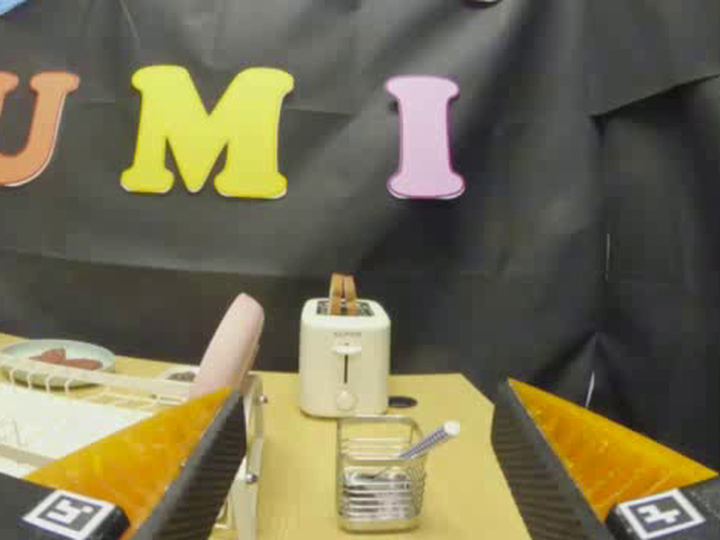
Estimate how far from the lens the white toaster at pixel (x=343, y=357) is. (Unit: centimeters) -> approx. 66.1 centimeters
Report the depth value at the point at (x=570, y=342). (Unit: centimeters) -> approx. 105.9 centimeters
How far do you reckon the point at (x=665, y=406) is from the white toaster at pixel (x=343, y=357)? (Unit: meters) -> approx. 0.654 meters
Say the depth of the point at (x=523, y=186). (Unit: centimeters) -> approx. 102.4 centimeters
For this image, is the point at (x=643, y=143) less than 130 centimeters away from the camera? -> yes
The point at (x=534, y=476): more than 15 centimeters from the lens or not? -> no
